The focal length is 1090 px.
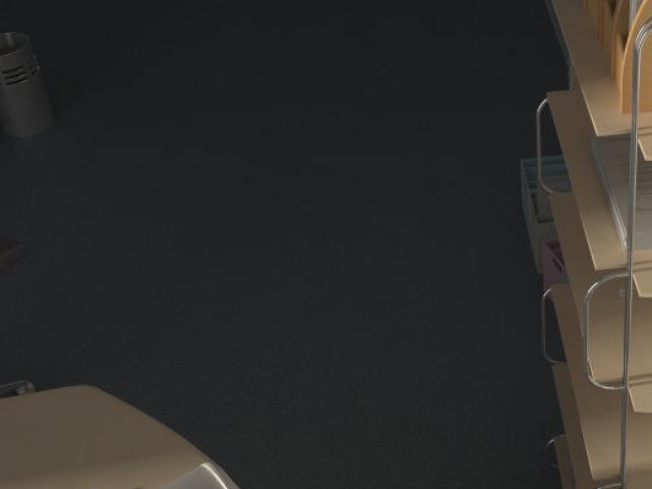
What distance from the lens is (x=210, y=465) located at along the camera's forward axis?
1.79 metres

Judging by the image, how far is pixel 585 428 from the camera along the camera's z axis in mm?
2068

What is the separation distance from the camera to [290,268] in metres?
3.61

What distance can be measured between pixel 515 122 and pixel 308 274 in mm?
1119

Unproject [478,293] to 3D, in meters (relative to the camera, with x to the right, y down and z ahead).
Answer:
(0.48, 0.15, 3.38)

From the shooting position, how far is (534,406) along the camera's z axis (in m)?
2.98

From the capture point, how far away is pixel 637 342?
1.88 meters

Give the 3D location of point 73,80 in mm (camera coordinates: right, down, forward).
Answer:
(-1104, -722, 4876)

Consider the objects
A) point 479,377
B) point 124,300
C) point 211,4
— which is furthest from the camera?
point 211,4

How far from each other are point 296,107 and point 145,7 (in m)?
1.37

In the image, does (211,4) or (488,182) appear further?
(211,4)

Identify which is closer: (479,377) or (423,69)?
(479,377)

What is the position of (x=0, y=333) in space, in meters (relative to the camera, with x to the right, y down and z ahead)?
(-1.02, 0.28, 3.55)

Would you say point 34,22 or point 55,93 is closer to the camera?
point 55,93

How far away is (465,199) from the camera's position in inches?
149

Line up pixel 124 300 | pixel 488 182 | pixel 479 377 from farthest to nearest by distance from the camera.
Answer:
pixel 488 182 > pixel 124 300 > pixel 479 377

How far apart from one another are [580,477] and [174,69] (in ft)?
10.1

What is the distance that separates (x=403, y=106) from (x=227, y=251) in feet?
3.45

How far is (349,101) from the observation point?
4.43 m

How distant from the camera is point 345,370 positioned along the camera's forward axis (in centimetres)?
320

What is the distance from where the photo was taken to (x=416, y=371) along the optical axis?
315cm

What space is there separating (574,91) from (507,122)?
2.07m

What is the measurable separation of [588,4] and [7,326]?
93.8 inches
